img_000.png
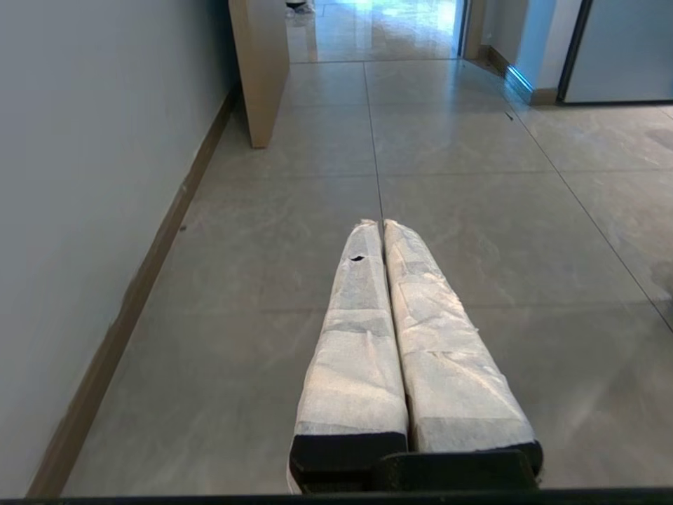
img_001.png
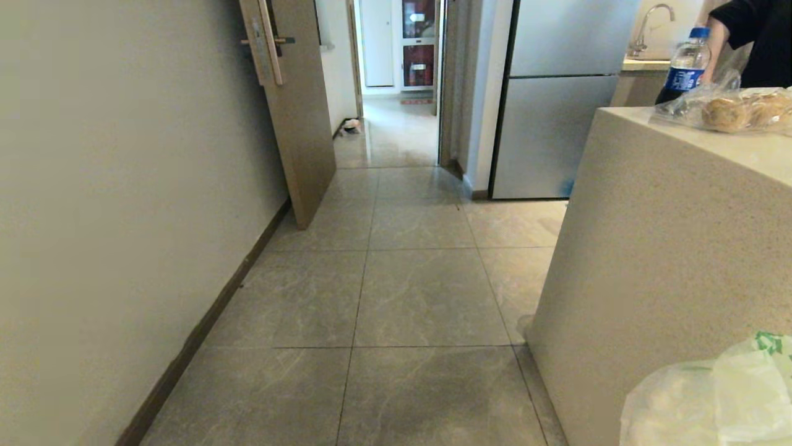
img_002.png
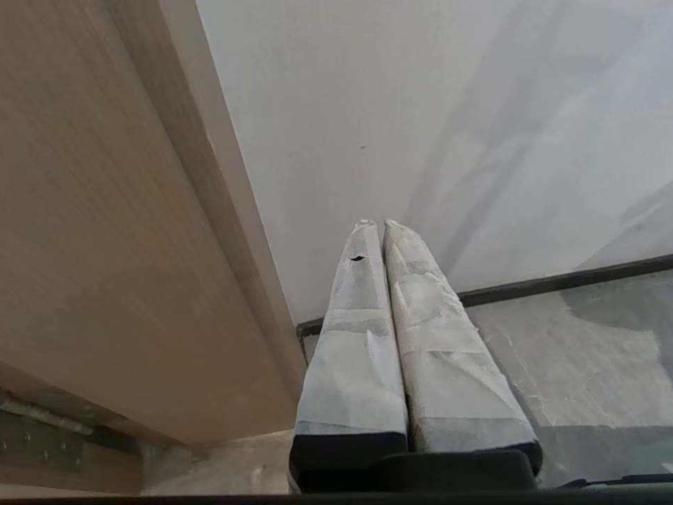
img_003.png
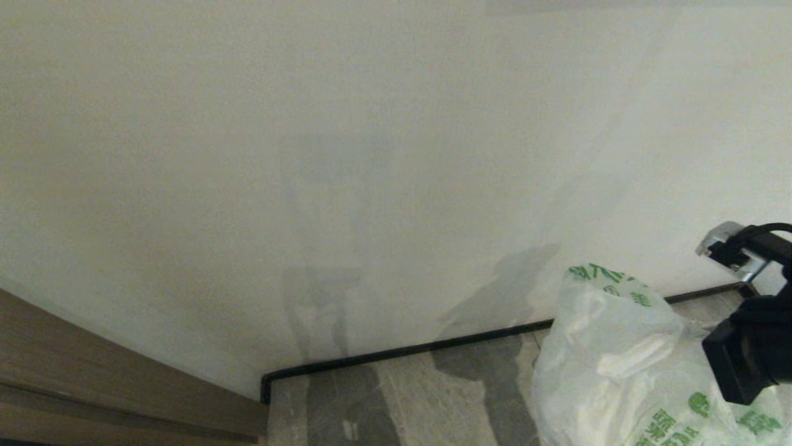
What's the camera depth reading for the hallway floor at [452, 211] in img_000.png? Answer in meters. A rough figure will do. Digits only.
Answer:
1.36
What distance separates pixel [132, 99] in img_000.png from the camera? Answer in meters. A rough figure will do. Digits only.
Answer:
1.08
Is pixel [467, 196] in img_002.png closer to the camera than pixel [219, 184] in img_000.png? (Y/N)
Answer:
Y
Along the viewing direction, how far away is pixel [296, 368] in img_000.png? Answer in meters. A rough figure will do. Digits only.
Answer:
0.93
